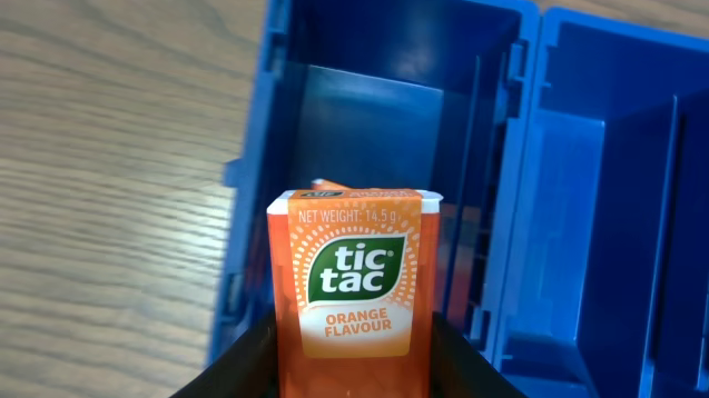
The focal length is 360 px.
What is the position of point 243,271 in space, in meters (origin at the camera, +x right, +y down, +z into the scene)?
(-0.037, 0.024, 0.120)

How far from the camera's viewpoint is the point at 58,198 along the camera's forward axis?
19.2 cm

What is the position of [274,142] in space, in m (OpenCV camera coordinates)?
(-0.031, -0.022, 0.138)

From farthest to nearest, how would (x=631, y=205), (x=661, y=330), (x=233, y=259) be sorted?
(x=631, y=205)
(x=661, y=330)
(x=233, y=259)

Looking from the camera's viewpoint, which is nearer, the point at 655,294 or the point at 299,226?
the point at 299,226

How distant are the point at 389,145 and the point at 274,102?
0.302 feet

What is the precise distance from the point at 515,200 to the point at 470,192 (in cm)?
2.8

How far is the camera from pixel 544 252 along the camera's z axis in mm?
211

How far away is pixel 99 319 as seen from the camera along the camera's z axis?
191 millimetres

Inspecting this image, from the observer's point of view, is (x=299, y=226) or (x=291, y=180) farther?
(x=291, y=180)

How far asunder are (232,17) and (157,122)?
7.4 centimetres

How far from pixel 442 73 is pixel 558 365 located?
168 millimetres

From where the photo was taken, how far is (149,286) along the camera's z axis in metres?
0.20

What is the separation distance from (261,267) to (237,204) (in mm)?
30

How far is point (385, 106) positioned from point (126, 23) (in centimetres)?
15.3

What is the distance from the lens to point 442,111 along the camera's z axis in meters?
0.21

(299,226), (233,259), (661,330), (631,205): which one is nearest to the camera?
(299,226)

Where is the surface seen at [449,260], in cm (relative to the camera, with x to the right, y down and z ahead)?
(4.3, 2.8, 16.6)

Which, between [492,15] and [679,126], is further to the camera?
[679,126]

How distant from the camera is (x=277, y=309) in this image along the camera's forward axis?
82 millimetres

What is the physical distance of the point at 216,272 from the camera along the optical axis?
0.20m

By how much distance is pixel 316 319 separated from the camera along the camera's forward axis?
80 millimetres

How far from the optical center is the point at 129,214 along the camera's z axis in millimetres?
195
